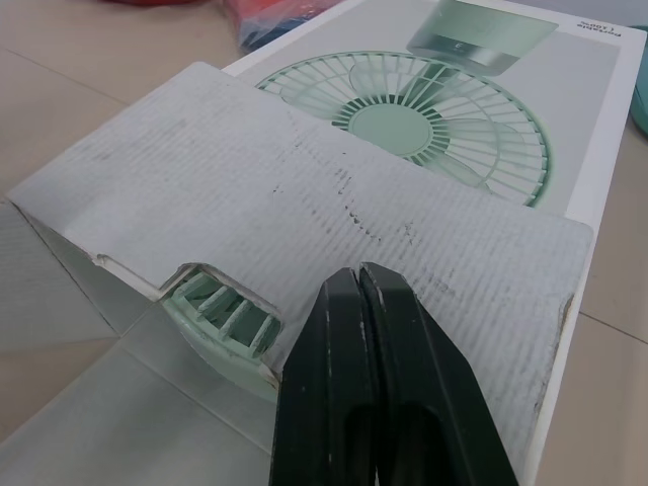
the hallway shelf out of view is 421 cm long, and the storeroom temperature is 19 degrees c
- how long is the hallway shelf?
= 421 cm
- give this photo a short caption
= A pale green fan pokes out of its opened cardboard box on a tiled floor, with a black gripper in front.
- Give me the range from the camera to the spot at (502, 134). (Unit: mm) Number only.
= 144
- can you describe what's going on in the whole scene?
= An opened white cardboard box lies on a beige tiled floor, with a green fan printed on it and part of a green slatted plastic piece showing through a cutout in the flap. A black two-jawed gripper reaches in from the bottom of the view. Something red and a clear plastic bag with red and blue contents sit at the top edge.
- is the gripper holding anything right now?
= no, nothing between its jaws
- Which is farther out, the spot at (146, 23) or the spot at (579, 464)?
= spot at (146, 23)
